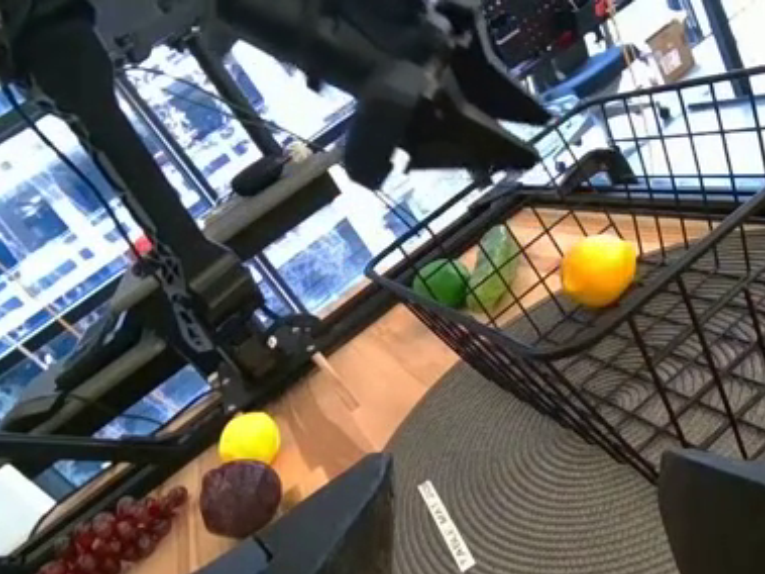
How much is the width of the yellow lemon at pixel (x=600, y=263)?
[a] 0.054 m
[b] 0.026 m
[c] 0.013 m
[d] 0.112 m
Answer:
a
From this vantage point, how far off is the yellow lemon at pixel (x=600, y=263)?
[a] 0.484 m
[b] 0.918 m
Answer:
a
